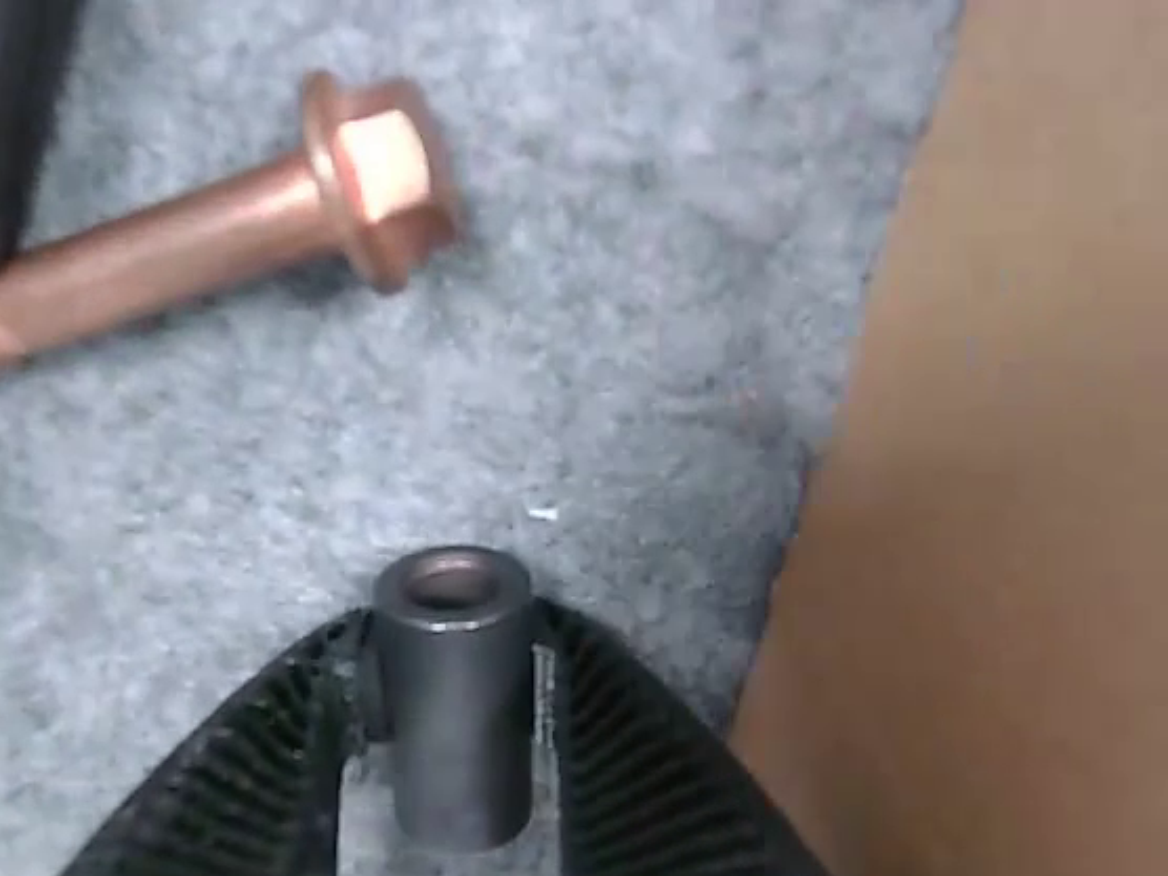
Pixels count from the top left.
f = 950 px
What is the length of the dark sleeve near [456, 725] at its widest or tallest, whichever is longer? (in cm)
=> around 3.7 cm
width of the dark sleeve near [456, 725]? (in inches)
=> around 0.7 in
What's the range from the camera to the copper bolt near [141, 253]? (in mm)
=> around 92 mm
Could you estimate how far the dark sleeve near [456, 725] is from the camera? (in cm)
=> around 10.7 cm
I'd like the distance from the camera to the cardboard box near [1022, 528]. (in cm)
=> around 7.1 cm
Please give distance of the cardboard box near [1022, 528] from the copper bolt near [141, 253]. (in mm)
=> around 80 mm
